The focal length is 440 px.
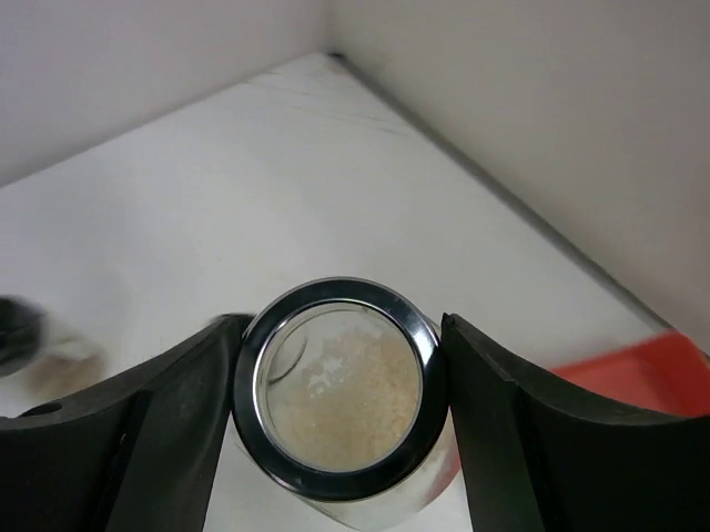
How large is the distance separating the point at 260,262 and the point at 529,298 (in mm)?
279

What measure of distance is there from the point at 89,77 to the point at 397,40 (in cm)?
36.9

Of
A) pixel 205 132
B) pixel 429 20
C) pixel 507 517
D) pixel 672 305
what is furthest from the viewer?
pixel 205 132

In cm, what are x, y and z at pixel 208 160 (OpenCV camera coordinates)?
(-18.2, -13.4, 53.5)

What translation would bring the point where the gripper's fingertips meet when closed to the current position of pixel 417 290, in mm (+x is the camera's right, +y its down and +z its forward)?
(66, 3, 296)

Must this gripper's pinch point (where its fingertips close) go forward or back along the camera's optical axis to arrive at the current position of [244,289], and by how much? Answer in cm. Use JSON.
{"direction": "forward", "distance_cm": 29.3}

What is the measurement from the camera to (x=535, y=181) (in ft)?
1.605

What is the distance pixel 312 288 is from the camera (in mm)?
140

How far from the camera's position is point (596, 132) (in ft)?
1.312

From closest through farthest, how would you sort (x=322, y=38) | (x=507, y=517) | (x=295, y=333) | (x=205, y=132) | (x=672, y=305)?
1. (x=507, y=517)
2. (x=295, y=333)
3. (x=672, y=305)
4. (x=205, y=132)
5. (x=322, y=38)

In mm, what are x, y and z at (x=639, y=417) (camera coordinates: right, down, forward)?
(40, 21, 62)

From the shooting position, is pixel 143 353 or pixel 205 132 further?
pixel 205 132

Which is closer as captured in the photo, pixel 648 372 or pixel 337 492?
pixel 337 492

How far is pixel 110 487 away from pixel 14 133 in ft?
1.899

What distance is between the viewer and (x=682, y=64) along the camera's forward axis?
319 millimetres

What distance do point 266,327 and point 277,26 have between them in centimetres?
57.7

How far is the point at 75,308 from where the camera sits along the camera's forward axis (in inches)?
16.89

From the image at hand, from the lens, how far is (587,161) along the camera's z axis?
42.3 cm

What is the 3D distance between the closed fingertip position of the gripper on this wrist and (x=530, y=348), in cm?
32.1

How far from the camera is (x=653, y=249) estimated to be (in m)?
0.414

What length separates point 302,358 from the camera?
13.7 cm

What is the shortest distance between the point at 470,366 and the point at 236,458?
12.17 inches

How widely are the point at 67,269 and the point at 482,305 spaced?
0.428 m

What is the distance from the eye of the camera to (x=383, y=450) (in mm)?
122

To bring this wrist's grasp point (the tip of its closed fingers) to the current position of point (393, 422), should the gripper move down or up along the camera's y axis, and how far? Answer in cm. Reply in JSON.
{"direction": "down", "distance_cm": 2.5}

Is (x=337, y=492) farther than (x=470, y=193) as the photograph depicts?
No

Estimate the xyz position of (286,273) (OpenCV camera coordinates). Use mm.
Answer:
(-72, 4, 453)
